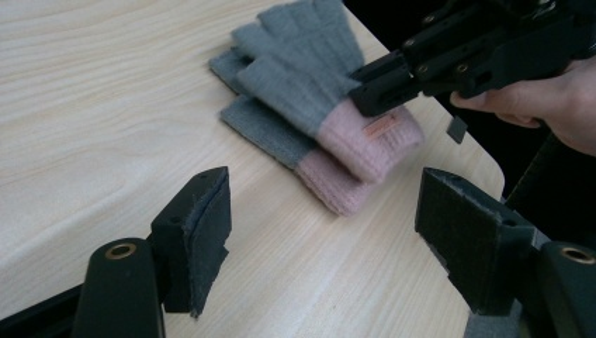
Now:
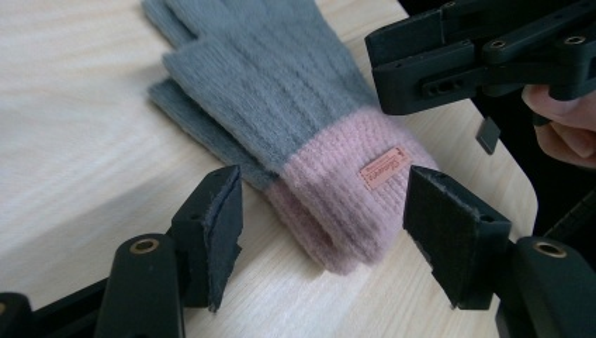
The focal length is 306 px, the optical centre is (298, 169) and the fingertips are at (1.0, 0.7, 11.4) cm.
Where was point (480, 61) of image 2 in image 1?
[415, 80]
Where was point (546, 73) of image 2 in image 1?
[453, 87]
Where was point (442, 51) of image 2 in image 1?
[390, 75]
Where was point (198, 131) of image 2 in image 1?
[253, 133]
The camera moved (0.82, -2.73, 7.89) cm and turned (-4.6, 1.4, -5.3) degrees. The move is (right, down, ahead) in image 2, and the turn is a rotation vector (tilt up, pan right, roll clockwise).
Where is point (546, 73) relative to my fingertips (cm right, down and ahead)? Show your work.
Same point in image 1: (453, 87)
Lens distortion: small
Without the rotation = (453, 87) rotated by (4.6, -1.4, 5.3) degrees = (455, 76)
Disparity in x = 455 − 546 = -91 px
Pixels from centre = 455 − 298 = 157 px
Depth = (focal length × move right − pixels from centre × move ahead) / disparity = (306 × 0.82 − 157 × 7.89) / (-91) = (250.92 − 1238.73) / (-91) = -987.81 / (-91) = 10.9 cm
Right of the camera = (x − centre x) × depth / focal length = (546 − 298) × 10.9 / 306 = 8.8 cm
Down from the camera = (y − centre y) × depth / focal length = (73 − 169) × 10.9 / 306 = -3.4 cm
From the fingertips = (right, down, depth) − fingertips = (8.8, -3.4, 10.9) − (1.0, 0.7, 11.4) = (7.8, -4.1, -0.5) cm
Is that point where the fingertips would close? no
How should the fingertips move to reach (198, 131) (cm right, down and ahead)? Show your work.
Same point in image 1: (253, 133)
Lens distortion: small
Without the rotation = (253, 133) rotated by (4.6, -1.4, 5.3) degrees = (249, 103)
Disparity in x = 249 − 198 = 51 px
Pixels from centre = 249 − 298 = -49 px
Depth = (focal length × move right − pixels from centre × move ahead) / disparity = (306 × 0.82 − (-49) × 7.89) / 51 = (250.92 − (-386.61)) / 51 = 637.53 / 51 = 12.5 cm
Right of the camera = (x − centre x) × depth / focal length = (198 − 298) × 12.5 / 306 = -4.1 cm
Down from the camera = (y − centre y) × depth / focal length = (131 − 169) × 12.5 / 306 = -1.6 cm
From the fingertips = (right, down, depth) − fingertips = (-4.1, -1.6, 12.5) − (1.0, 0.7, 11.4) = (-5.1, -2.3, 1.1) cm
Is that point where the fingertips would close? no
